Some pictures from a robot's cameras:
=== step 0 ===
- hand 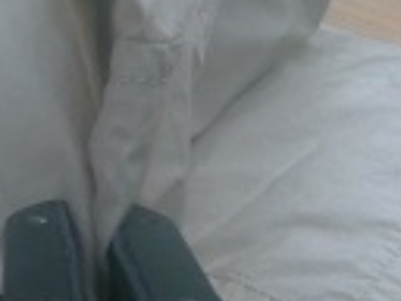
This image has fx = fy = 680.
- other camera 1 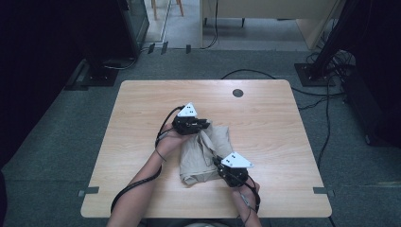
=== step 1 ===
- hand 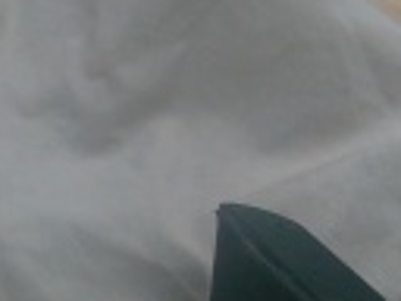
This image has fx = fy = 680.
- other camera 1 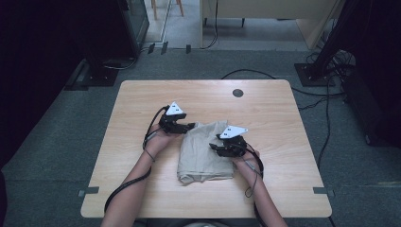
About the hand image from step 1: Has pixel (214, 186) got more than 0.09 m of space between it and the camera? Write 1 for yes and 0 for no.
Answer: 1
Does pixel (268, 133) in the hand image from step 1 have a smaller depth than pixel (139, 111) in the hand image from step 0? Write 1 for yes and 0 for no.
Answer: 0
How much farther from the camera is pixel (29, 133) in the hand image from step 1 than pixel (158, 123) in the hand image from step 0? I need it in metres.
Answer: 0.053
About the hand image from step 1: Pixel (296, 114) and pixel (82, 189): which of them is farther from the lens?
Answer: pixel (296, 114)
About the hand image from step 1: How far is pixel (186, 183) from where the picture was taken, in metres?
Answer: 0.159
